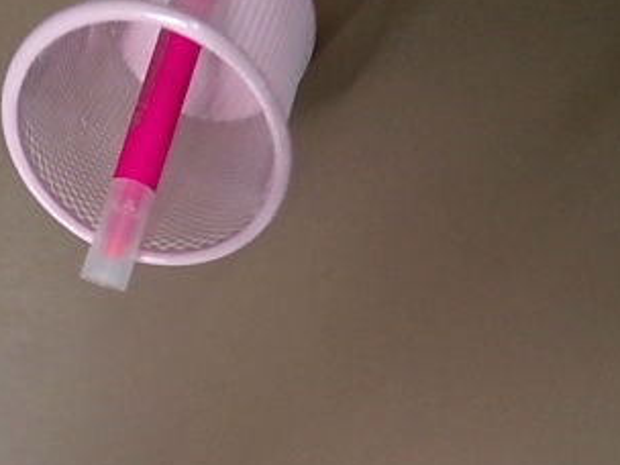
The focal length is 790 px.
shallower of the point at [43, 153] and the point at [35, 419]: The point at [43, 153].
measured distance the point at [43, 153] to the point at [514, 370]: 27.7 centimetres.
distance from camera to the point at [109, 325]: 43.4 centimetres.
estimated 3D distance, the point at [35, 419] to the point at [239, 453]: 13.7 centimetres.
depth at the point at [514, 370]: 42.3 centimetres.
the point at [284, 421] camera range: 47.2 centimetres.
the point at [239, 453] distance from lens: 50.0 centimetres.
